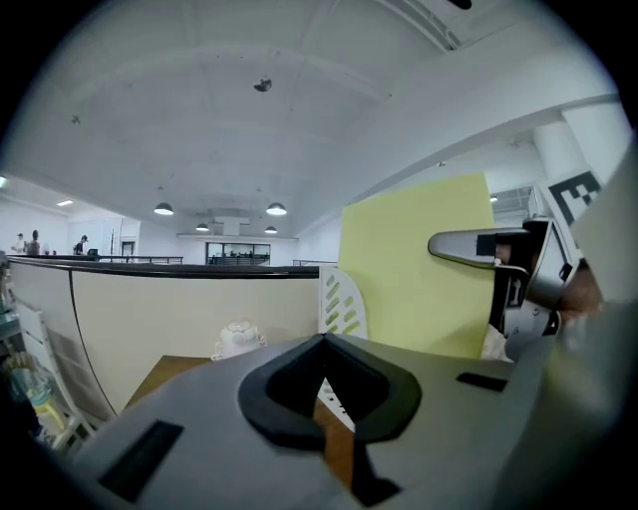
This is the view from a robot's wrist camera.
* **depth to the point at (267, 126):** 209.6 centimetres
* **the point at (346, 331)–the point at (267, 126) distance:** 323.6 centimetres
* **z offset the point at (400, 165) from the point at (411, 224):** 130.0 centimetres
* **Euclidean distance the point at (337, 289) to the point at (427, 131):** 191.0 centimetres
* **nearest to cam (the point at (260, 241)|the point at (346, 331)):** the point at (346, 331)
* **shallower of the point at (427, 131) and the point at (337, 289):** the point at (337, 289)
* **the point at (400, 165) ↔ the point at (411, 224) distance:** 183.8 centimetres
